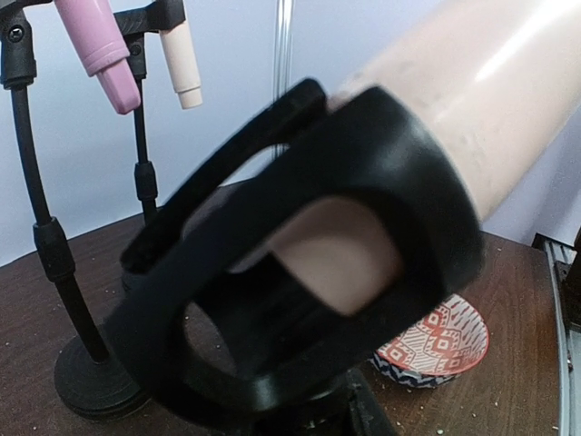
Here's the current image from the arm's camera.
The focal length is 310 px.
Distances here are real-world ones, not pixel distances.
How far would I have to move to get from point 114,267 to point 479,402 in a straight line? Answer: 46.2 cm or so.
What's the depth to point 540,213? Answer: Approximately 51.2 cm.
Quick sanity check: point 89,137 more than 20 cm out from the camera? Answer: yes
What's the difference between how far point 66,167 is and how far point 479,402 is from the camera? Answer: By about 22.1 cm.
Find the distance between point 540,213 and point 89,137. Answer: Best guess: 90.6 cm.
